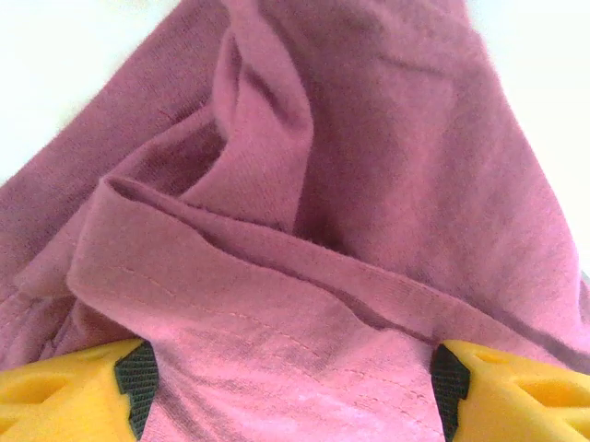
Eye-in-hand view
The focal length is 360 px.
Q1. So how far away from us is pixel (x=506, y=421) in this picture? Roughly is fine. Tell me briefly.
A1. The range from the camera to pixel (x=506, y=421) is 6 centimetres.

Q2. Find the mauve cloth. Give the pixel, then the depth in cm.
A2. (x=304, y=230), 9 centimetres

